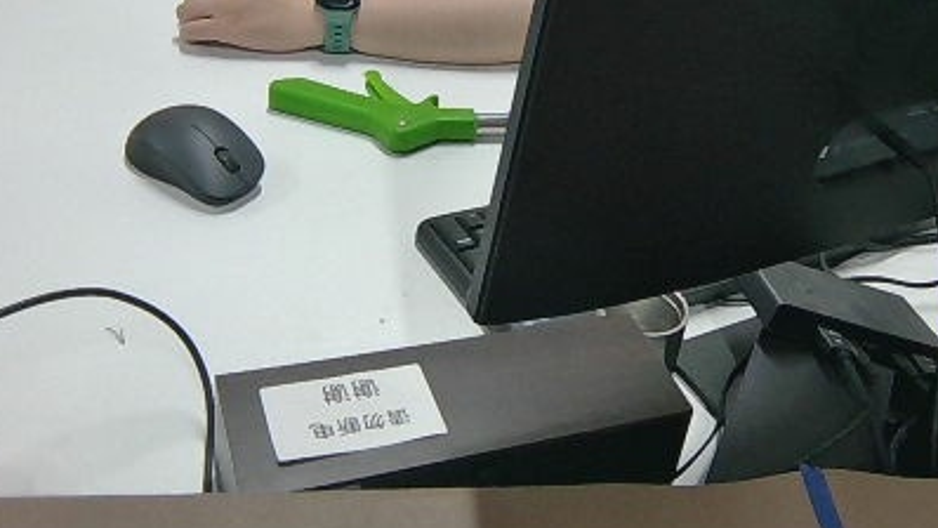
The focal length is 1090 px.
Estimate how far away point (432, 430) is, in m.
0.520
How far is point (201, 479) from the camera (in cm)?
55.6
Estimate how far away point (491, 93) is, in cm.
95.7
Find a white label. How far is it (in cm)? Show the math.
Pixel: (364, 411)
Edge pixels: (270, 426), (435, 399)
Span in pixels = √((435 - 270)² + (426 - 399)²) = 167 px
True span ≈ 7.8 cm
Depth = focal length · true span / span in pixels = 1090 · 7.8 / 167 = 50.9 cm
